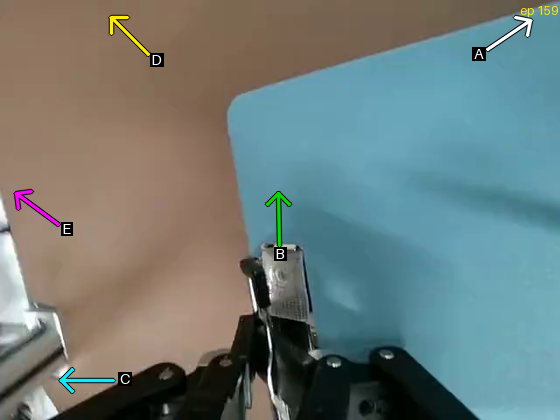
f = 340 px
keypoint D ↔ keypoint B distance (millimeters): 217
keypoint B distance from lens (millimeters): 134
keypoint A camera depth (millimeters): 121
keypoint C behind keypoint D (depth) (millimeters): 112
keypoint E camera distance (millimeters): 310
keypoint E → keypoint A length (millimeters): 388
